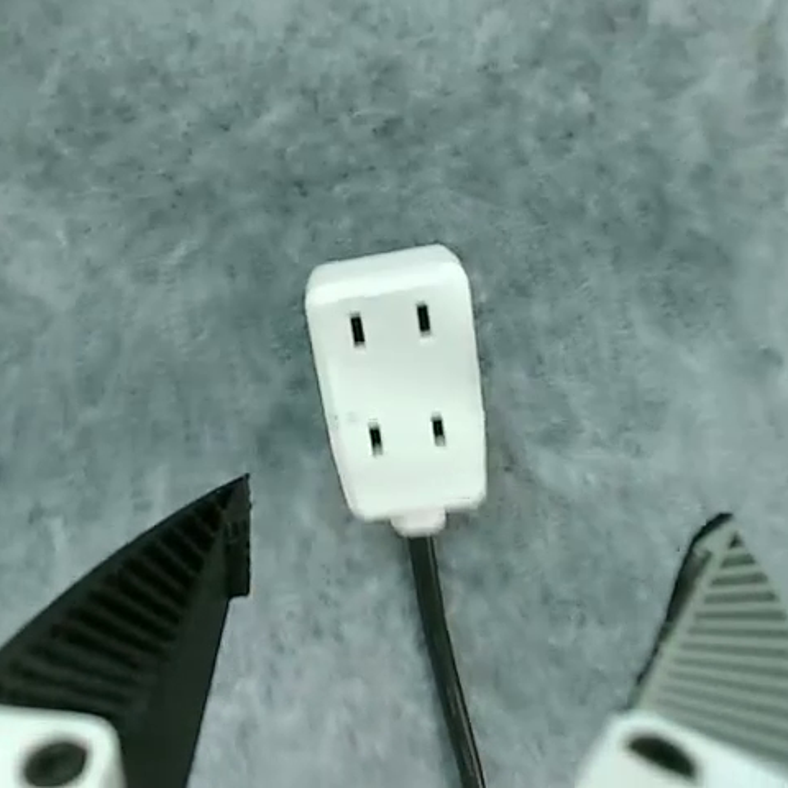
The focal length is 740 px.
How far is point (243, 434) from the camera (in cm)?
16.3
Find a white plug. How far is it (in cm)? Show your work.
Position in the image: (389, 316)
Edges: (324, 408), (479, 381)
Size in the image = sqrt((479 - 324)**2 + (408 - 381)**2) = 157 px
Physical size ~ 2.9 cm
Distance from the camera = focal length * physical size / size in the image = 740 * 2.9 / 157 = 13.7 cm
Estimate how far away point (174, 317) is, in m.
0.160
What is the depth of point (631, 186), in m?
0.144
